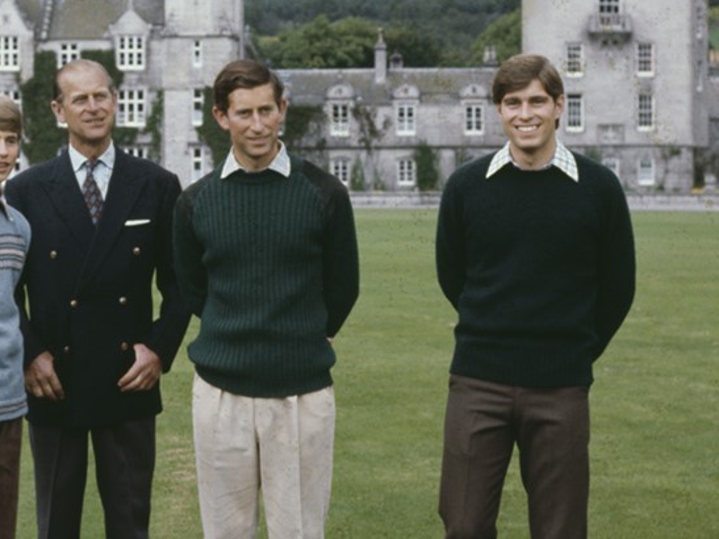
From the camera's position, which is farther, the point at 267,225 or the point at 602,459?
the point at 602,459

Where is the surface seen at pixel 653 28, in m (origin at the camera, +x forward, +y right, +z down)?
(78.24, 13.12, -10.80)

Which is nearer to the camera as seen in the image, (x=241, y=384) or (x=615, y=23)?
(x=241, y=384)

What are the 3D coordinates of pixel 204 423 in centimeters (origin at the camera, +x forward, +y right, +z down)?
(619, -56, 56)

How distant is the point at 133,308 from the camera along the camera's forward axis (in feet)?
21.7

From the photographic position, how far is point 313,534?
20.4 feet

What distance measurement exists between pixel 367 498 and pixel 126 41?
6549cm

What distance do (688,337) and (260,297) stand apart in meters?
12.4

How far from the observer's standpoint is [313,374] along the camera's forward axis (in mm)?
6150

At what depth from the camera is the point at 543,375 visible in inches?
245

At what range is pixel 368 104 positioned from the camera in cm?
7870

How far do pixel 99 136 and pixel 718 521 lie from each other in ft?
15.4

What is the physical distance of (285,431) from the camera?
20.2 feet

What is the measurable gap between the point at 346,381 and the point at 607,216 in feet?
27.9

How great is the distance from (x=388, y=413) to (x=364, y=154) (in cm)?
6534

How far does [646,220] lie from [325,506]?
43318 millimetres

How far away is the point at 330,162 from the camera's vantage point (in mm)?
77570

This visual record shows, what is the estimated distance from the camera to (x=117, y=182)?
21.6ft

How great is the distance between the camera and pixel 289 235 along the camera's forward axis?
6.13 m

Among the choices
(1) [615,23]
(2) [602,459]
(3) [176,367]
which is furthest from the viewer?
(1) [615,23]

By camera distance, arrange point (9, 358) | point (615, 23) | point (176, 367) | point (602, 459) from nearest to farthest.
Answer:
point (9, 358) → point (602, 459) → point (176, 367) → point (615, 23)

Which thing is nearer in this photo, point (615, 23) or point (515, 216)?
point (515, 216)

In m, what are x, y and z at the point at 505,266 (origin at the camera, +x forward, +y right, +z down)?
(6.25, 0.52, -0.01)
